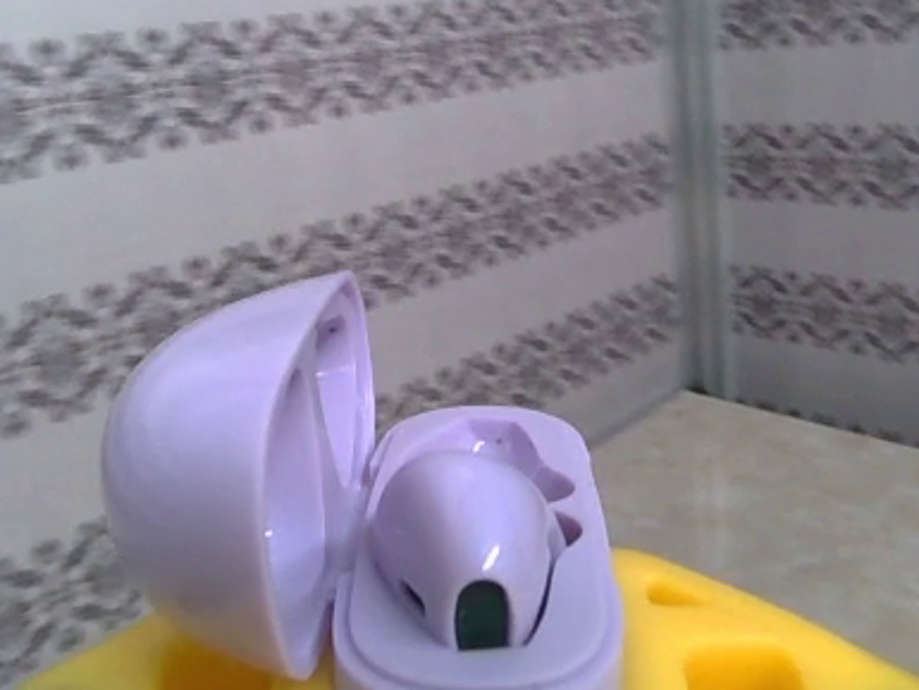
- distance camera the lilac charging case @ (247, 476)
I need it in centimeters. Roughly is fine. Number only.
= 6
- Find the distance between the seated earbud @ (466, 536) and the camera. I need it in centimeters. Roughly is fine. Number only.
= 6
